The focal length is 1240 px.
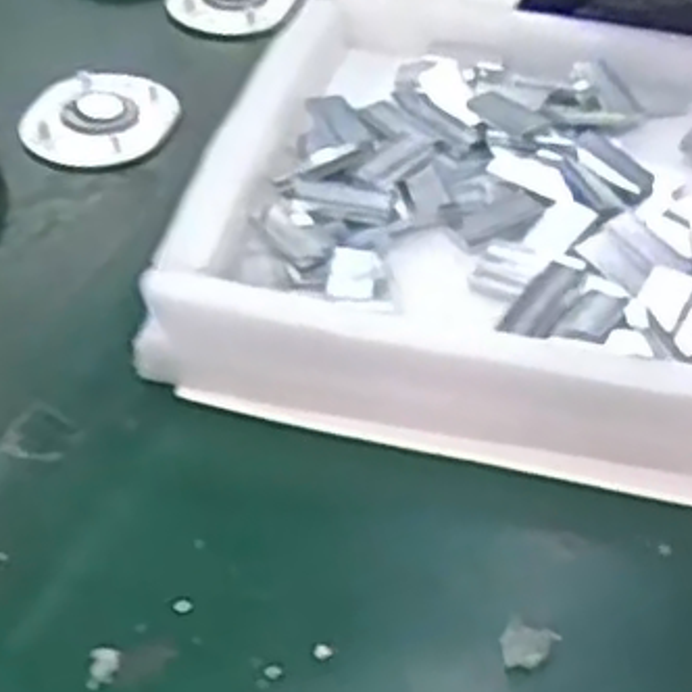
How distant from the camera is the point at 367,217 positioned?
0.57 metres

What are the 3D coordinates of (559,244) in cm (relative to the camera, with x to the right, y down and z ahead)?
(9.6, -4.5, 55.5)

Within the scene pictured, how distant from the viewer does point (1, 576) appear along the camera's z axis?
0.44m

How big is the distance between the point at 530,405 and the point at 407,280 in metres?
0.09

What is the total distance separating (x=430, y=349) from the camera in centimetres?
48.7

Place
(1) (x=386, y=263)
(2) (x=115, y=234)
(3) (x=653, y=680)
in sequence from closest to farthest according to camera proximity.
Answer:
(3) (x=653, y=680)
(1) (x=386, y=263)
(2) (x=115, y=234)

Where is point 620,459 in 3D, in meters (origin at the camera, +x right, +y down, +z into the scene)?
(0.108, 0.045, 0.479)

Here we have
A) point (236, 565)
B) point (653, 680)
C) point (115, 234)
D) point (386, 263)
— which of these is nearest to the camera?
point (653, 680)

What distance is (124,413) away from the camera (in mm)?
509

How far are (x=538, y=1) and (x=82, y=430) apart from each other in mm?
362

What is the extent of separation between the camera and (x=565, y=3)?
689 mm

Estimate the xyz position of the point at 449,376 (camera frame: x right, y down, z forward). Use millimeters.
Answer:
(41, 12, 485)

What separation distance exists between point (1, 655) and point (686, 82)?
452mm

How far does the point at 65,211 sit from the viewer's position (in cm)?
63.0

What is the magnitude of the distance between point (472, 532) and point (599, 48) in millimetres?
325

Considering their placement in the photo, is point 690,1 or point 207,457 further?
point 690,1

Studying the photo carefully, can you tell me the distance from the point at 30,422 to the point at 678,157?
345 mm

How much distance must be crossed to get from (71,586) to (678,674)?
21.2 cm

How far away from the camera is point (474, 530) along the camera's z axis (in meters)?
0.46

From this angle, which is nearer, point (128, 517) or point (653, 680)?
point (653, 680)

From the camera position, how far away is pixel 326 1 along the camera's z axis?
0.69m

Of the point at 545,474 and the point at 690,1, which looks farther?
the point at 690,1

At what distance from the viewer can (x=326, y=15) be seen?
0.68m
